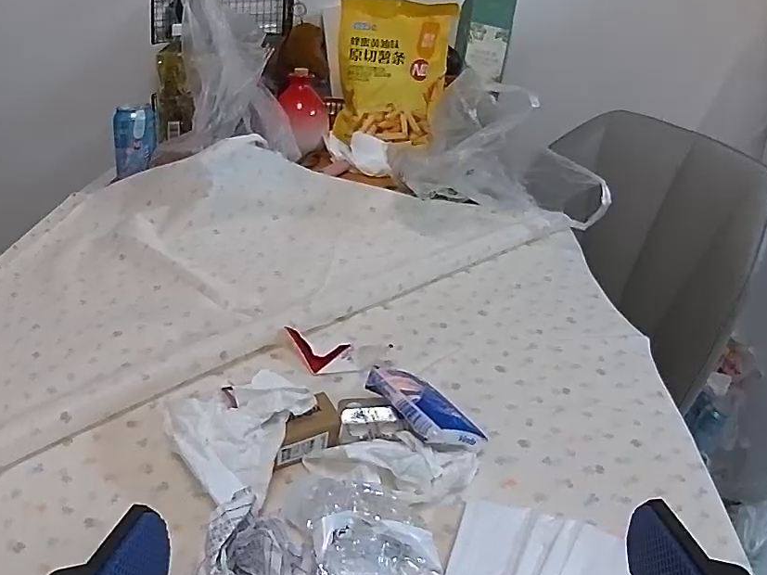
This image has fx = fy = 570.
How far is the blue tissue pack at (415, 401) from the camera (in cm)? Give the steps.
Physical span ≈ 7.8 cm
Opposite edges: (376, 366), (466, 448)
Span in pixels = √((466 - 376)² + (448 - 366)²) = 122 px
Depth = focal length × physical span / span in pixels = 570 × 7.8 / 122 = 36.4 cm
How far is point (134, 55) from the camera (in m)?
1.012
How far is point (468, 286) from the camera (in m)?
0.568
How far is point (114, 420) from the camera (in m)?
0.355
